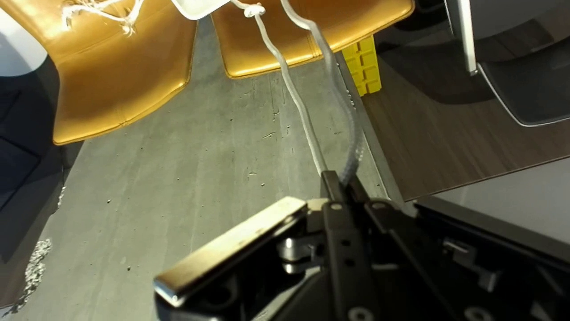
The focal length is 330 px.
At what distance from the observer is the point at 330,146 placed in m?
0.550

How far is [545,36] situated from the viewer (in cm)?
128.5

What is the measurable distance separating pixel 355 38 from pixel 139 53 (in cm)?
47.1

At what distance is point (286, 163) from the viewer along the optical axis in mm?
562

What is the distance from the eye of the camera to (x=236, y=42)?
2.064ft

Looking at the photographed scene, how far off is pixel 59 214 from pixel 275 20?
24.83 inches

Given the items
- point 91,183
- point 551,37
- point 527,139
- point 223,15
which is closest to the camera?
point 223,15

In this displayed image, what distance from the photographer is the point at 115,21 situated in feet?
2.498

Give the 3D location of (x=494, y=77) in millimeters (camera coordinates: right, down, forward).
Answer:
(627, -247, 977)

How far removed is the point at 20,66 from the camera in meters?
1.583

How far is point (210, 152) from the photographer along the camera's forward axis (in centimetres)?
65.9

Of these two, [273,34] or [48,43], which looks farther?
[48,43]

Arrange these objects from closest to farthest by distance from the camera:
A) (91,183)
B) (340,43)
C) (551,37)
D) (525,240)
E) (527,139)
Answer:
(525,240) → (340,43) → (91,183) → (527,139) → (551,37)

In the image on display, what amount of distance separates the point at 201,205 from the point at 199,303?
51.4cm

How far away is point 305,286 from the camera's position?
0.091m

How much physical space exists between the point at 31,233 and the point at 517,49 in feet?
8.260

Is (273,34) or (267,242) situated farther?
(273,34)

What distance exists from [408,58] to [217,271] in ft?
5.303

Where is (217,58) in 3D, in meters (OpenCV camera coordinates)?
(-0.184, -0.282, 0.899)

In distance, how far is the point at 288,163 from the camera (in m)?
0.561

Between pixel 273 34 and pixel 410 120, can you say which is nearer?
pixel 273 34

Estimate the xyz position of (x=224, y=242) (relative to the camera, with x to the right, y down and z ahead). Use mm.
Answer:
(-19, 26, 105)

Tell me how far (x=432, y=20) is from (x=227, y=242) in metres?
1.713
